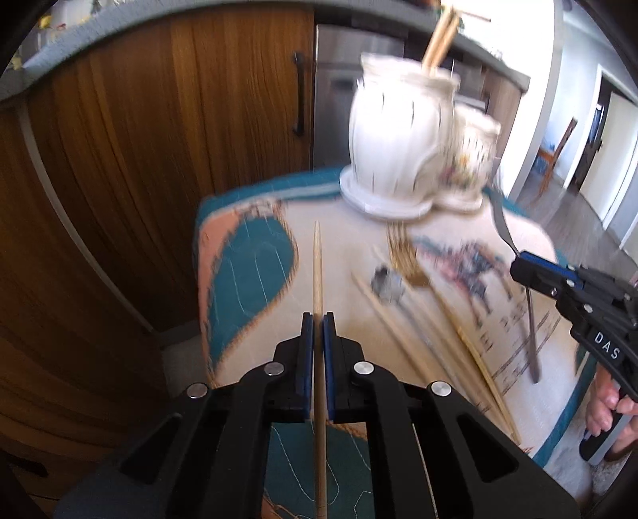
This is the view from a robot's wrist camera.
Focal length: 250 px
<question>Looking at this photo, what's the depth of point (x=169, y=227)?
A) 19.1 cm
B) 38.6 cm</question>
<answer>B) 38.6 cm</answer>
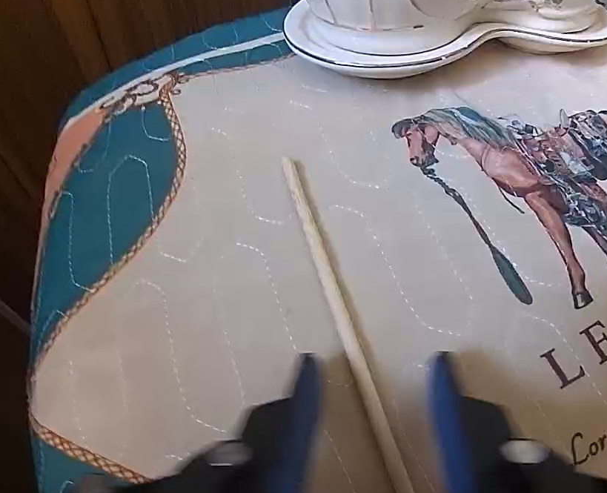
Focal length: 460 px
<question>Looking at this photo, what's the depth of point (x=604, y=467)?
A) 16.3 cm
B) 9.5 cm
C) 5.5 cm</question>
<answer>B) 9.5 cm</answer>
